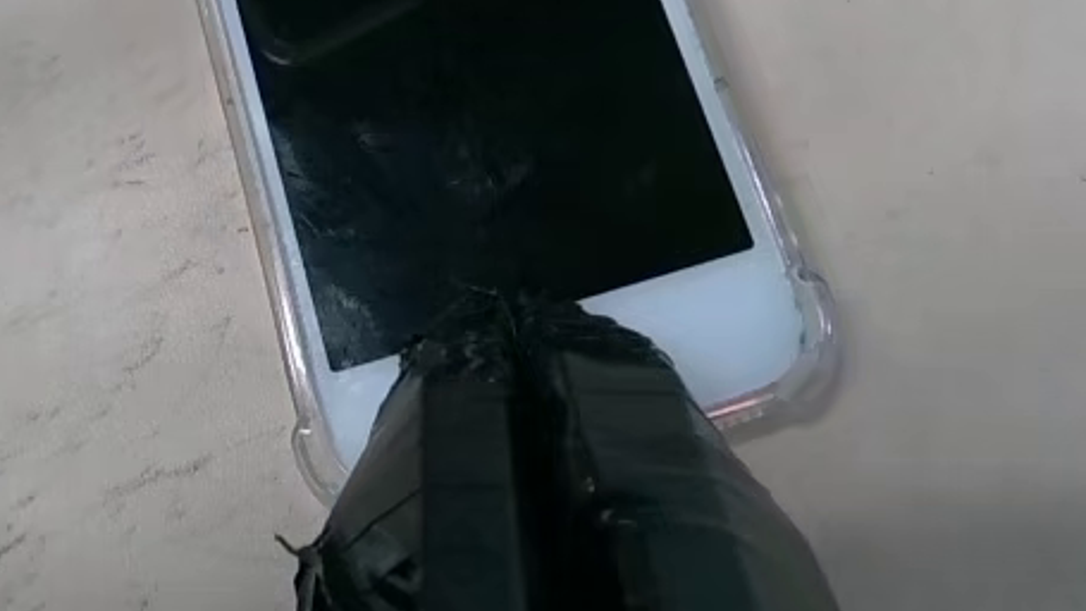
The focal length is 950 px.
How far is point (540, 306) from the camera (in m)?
0.100
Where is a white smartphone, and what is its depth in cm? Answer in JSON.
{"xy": [478, 101], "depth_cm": 11.3}
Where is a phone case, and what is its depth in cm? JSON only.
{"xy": [800, 392], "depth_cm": 10.3}
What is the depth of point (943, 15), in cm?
11.1
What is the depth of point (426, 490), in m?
0.064
